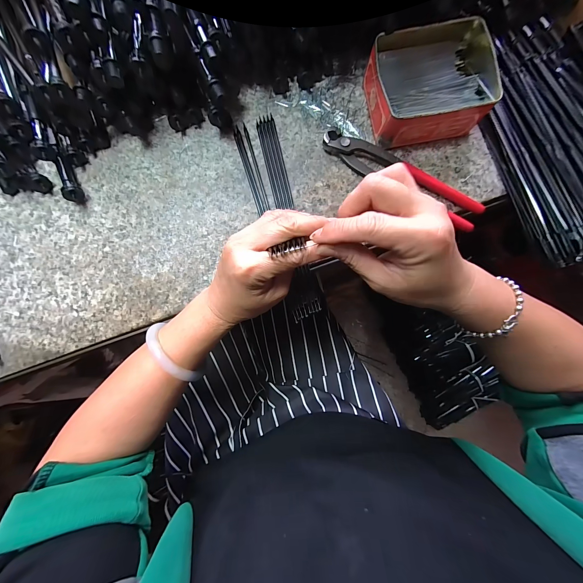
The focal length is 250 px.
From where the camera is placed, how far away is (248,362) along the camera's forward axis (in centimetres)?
47.1

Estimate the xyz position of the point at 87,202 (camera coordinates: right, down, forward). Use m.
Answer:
(-0.240, -0.104, 0.301)

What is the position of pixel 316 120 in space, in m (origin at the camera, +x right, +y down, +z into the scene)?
(0.030, -0.207, 0.310)

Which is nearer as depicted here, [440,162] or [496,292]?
[496,292]

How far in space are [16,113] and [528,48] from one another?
0.605 meters

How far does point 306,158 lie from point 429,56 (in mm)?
172

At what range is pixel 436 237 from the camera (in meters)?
0.148

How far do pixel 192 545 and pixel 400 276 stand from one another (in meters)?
0.276

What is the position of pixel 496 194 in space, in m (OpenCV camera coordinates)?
(0.243, -0.114, 0.301)

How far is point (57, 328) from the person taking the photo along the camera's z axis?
0.289 metres

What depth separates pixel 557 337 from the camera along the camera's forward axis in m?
0.207

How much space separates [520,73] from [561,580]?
1.585 ft

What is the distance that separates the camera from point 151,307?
0.290 meters

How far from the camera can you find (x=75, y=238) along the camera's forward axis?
0.979 ft

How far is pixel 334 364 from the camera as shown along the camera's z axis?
0.420 m

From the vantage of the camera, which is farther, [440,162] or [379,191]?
[440,162]

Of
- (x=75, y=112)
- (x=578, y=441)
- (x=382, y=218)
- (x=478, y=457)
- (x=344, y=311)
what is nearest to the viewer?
(x=382, y=218)

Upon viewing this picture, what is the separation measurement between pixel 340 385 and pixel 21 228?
469mm

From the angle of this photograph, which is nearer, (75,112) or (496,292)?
(496,292)

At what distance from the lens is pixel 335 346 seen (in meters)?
0.429

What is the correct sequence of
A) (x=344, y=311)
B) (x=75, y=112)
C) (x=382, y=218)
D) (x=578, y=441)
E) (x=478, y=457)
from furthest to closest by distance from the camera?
(x=344, y=311)
(x=75, y=112)
(x=478, y=457)
(x=578, y=441)
(x=382, y=218)

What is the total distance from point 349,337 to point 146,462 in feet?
2.956

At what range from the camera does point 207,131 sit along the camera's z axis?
0.309m
